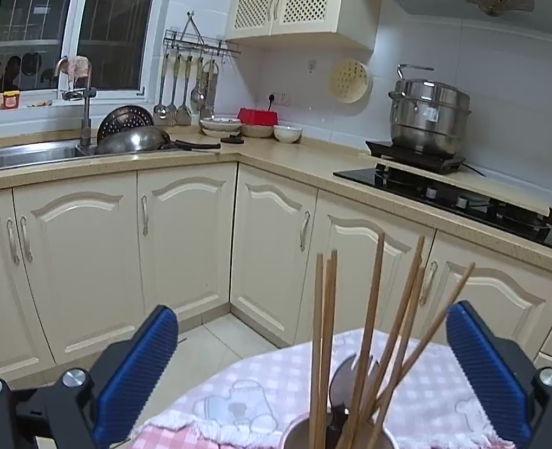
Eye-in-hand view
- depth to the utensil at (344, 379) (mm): 213
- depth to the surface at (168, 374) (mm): 1165
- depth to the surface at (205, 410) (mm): 311
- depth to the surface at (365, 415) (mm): 198
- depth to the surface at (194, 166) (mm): 1185
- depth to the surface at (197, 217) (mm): 1263
